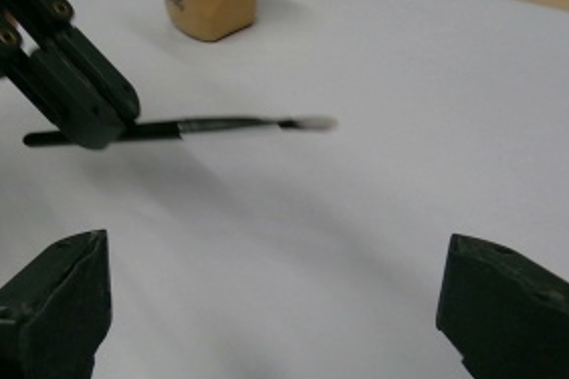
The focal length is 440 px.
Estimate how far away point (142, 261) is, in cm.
22.5
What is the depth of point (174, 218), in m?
0.241
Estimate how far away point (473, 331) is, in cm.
8.7
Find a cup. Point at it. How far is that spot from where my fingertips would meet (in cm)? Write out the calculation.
Where the fingertips would meet: at (266, 247), depth: about 11.2 cm
Cup: at (208, 3), depth: about 34.2 cm
Forward = object depth - fingertip depth = 34.2 - 11.2 = 23.0 cm
Right of the fingertips: about -2.6 cm
Down from the fingertips: about -17.8 cm
Total distance = sqrt(forward^2 + right^2 + down^2) = sqrt(23.0^2 + (-2.6)^2 + (-17.8)^2) = 29.2 cm
